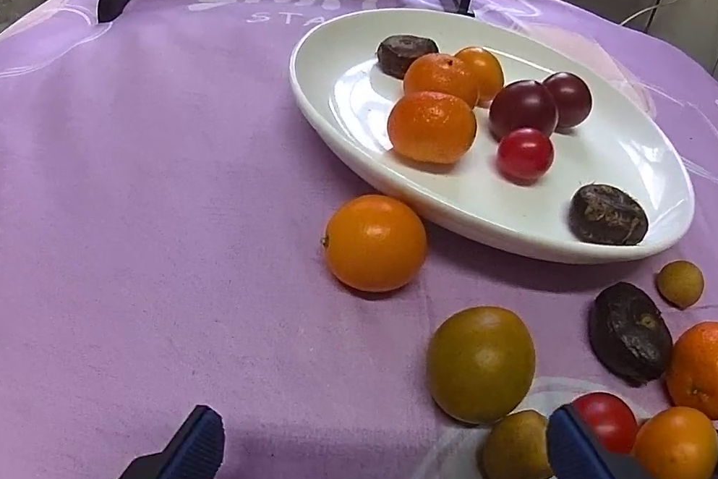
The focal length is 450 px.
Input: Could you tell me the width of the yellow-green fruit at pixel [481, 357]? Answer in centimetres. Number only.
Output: 3.6
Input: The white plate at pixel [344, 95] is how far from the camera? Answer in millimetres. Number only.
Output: 243
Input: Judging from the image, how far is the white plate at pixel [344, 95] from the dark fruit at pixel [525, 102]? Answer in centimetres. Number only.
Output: 10.4
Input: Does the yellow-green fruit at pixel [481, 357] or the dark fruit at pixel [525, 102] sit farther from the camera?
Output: dark fruit
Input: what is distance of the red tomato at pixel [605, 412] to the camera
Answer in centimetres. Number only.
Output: 13.9
